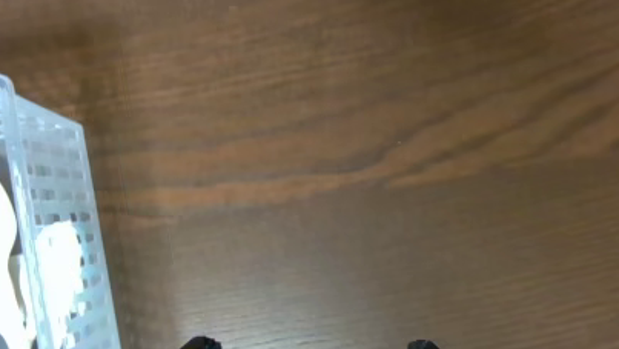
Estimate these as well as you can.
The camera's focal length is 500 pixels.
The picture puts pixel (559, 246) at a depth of 12.4in.
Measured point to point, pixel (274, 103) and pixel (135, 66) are 3.8in apart.
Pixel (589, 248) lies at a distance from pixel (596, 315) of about 1.7in.
